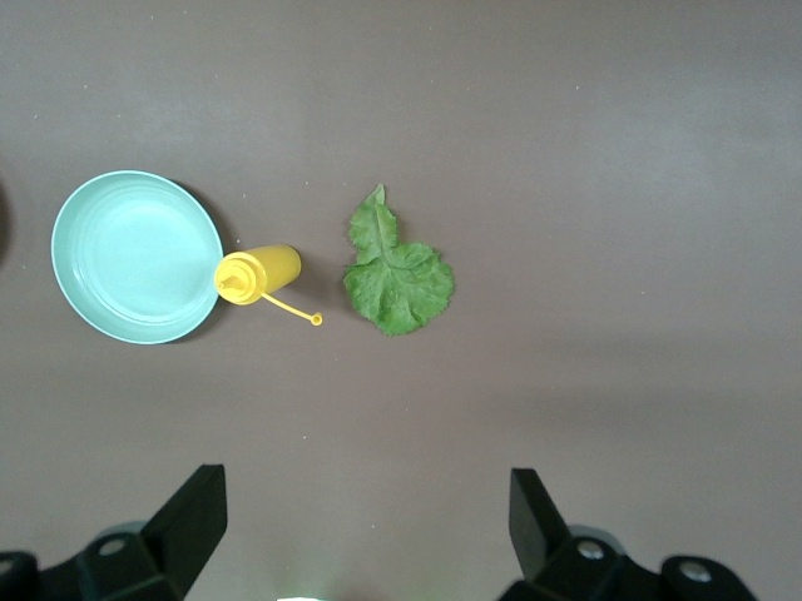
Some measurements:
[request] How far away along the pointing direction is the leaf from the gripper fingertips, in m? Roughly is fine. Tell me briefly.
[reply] The leaf is 0.41 m ahead.
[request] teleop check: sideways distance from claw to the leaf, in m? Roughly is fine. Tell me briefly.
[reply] 0.01 m right.
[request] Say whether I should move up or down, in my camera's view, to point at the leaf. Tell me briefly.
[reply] Camera frame says up.
